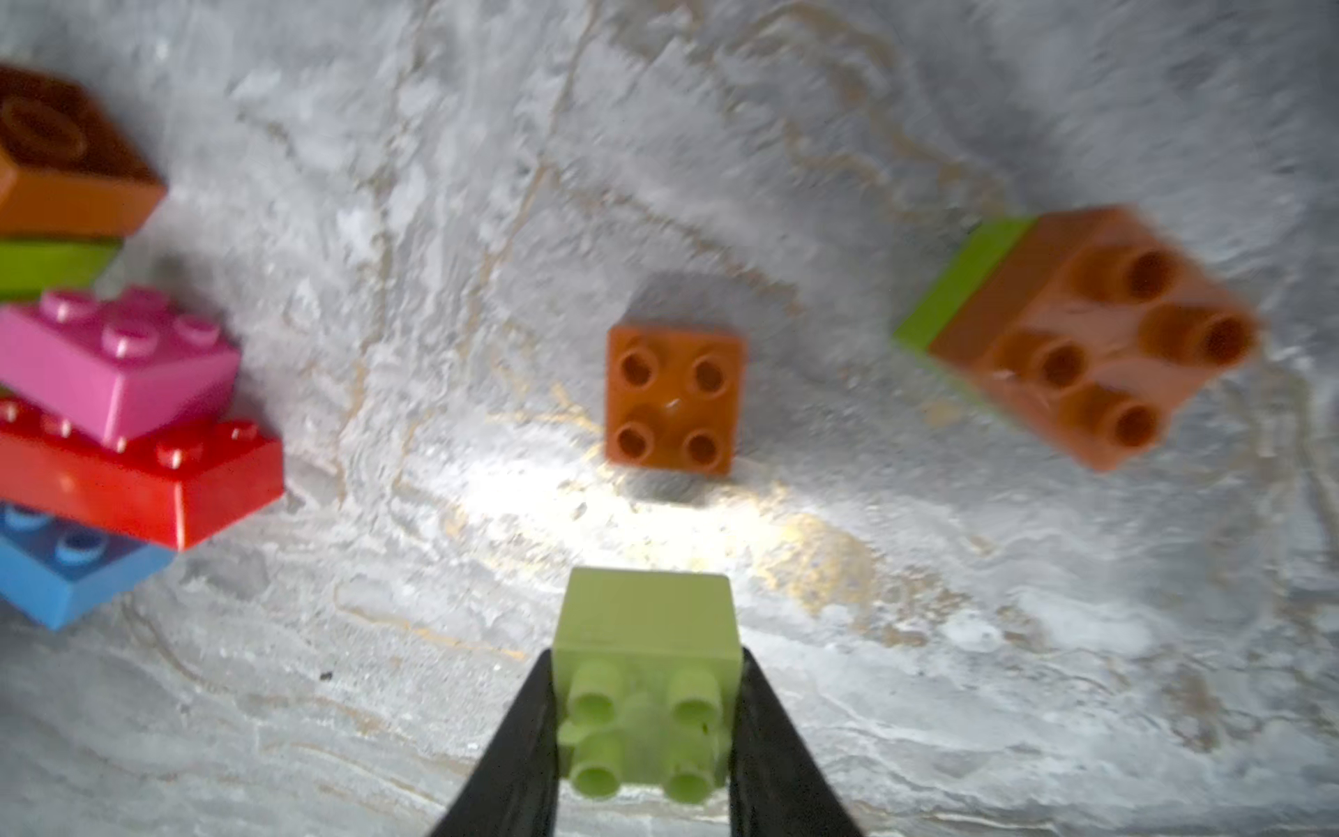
If you swept your eyes down from the top edge of the picture, which of the orange brick at pixel [676, 397] or the lime green brick at pixel [645, 623] would you come to first?
the orange brick
If the gripper ignored the item closer to the image's top edge, which of the lime green brick at pixel [645, 623] or the orange brick at pixel [676, 397] would it pick?
the lime green brick
